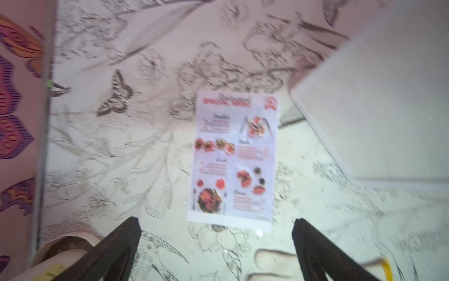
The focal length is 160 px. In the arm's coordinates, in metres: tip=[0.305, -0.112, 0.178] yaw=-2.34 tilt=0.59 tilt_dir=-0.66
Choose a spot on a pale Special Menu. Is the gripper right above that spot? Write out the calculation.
Pale Special Menu: pixel (233, 171)
Where the gripper would land: (224, 182)
Gap right in the picture ≈ 0.015 m
Gap up in the picture ≈ 0.017 m
Picture right, in the arm's axes = (cos(yaw), sin(yaw)) = (cos(-2.34), sin(-2.34)) = (-0.696, -0.718)
Picture up, in the arm's axes = (-sin(yaw), cos(yaw)) = (0.718, -0.696)
Move = gap right × picture right + gap up × picture up = 0.015 × (-0.696, -0.718) + 0.017 × (0.718, -0.696) = (0.002, -0.023) m
Goal = tip + move = (0.305, -0.112) + (0.002, -0.023) = (0.307, -0.135) m
Length of the move = √(0.002² + (-0.023)²) = 0.023 m
Lined up (within 0.02 m)? 0.023 ≥ 0.02, so no
